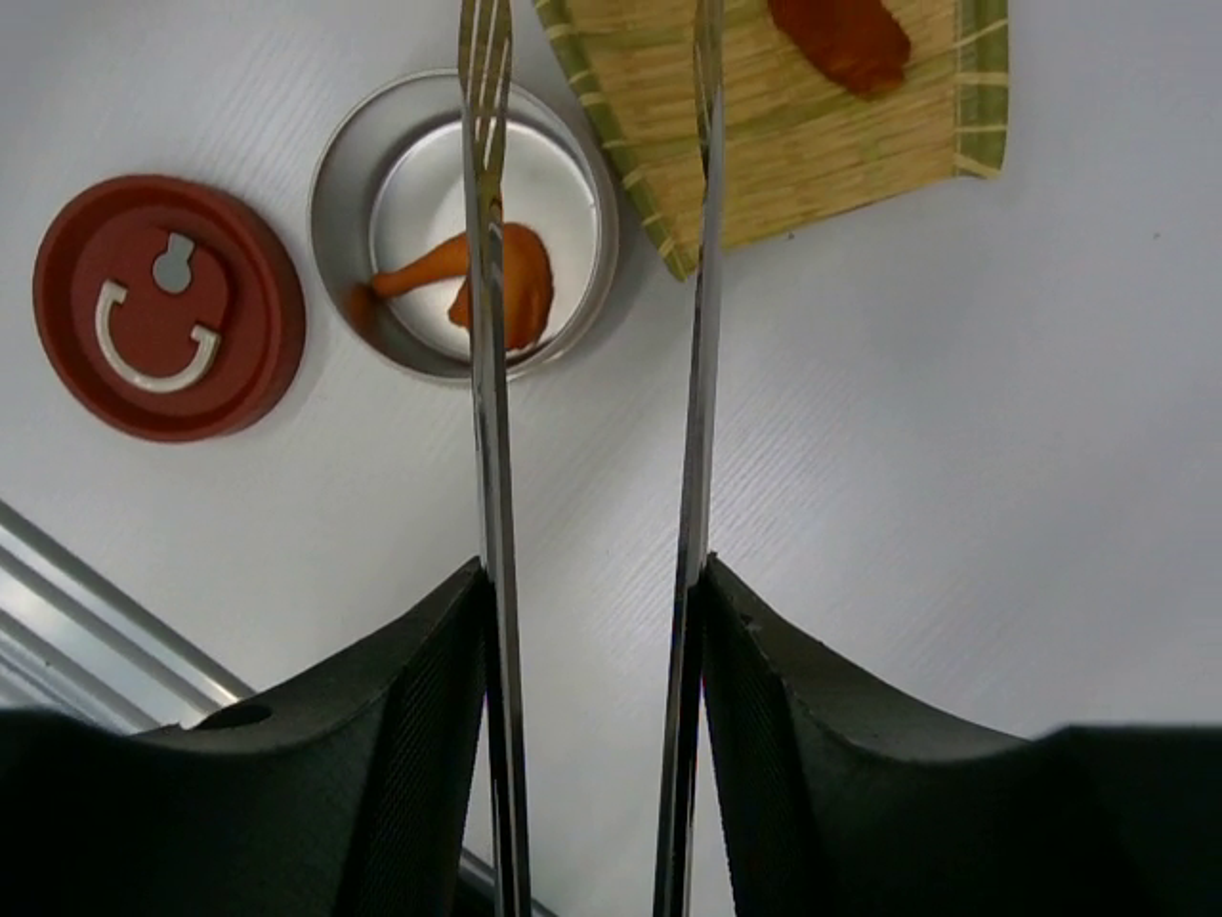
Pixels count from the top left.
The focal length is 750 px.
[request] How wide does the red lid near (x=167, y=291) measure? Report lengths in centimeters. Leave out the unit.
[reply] 11.9
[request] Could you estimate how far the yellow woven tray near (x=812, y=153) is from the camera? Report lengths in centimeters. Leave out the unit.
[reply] 28.4
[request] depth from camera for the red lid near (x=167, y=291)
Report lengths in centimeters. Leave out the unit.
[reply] 32.2
